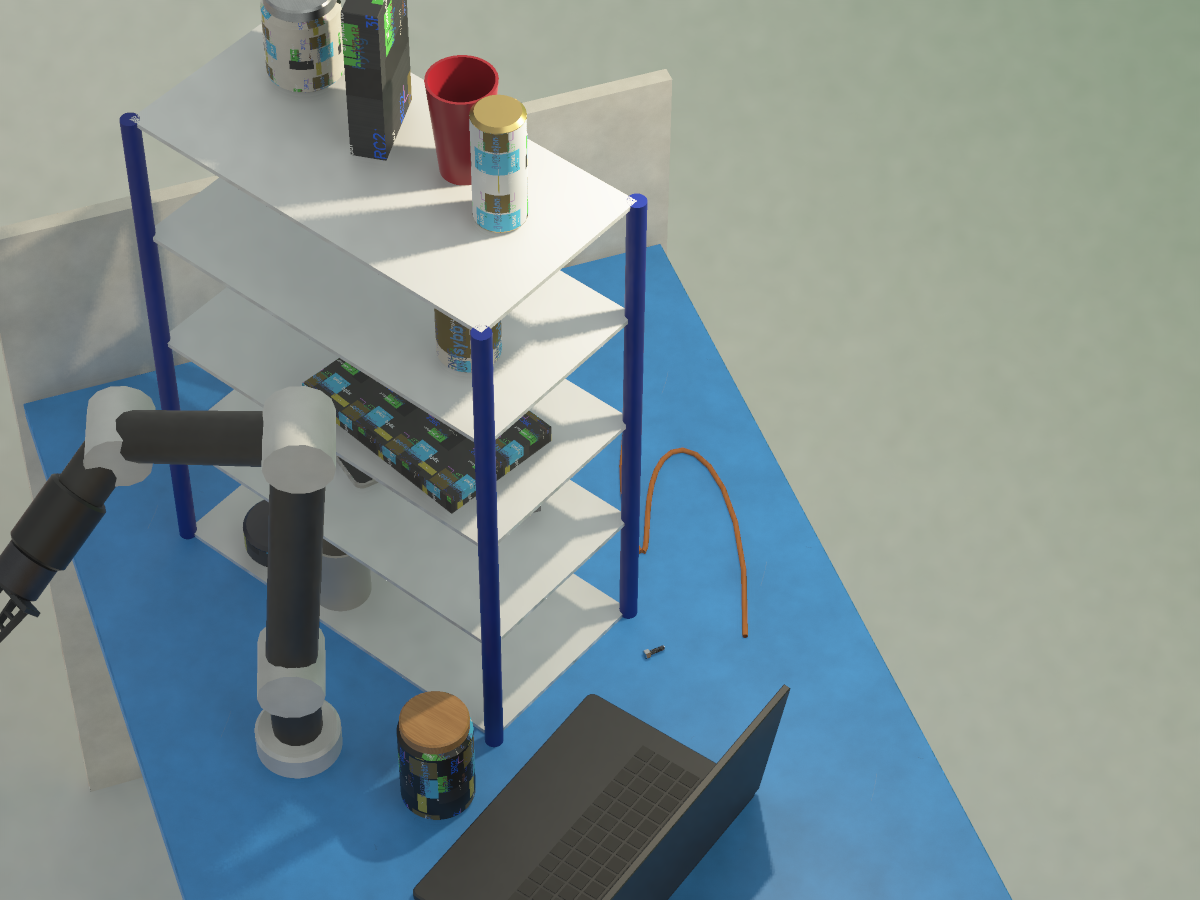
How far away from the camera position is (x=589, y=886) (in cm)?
318.4

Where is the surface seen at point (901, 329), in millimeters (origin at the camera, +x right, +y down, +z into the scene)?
(468, -187, 4820)

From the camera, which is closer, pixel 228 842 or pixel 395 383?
pixel 395 383

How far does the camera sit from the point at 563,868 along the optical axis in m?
3.198

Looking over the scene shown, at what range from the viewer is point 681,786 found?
128.66 inches

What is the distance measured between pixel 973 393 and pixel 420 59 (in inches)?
45.59

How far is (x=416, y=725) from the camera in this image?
3.174 metres

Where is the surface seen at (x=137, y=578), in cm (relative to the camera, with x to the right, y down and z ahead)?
(-51.6, 14.3, 346.9)

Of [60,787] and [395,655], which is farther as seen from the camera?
[60,787]

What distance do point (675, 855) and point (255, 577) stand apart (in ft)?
2.133

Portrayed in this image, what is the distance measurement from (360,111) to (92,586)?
0.762 meters

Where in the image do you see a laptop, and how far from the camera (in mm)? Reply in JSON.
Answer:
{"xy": [604, 812], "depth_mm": 3246}

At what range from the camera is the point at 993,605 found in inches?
175.32

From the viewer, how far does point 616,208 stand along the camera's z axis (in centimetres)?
296.9

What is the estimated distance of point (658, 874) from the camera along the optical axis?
3072mm

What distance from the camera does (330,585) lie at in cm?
340.1

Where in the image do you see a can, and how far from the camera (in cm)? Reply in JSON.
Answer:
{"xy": [499, 163], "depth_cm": 287.3}

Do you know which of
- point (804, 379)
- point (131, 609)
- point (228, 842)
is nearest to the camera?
point (228, 842)

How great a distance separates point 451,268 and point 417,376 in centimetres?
16.0
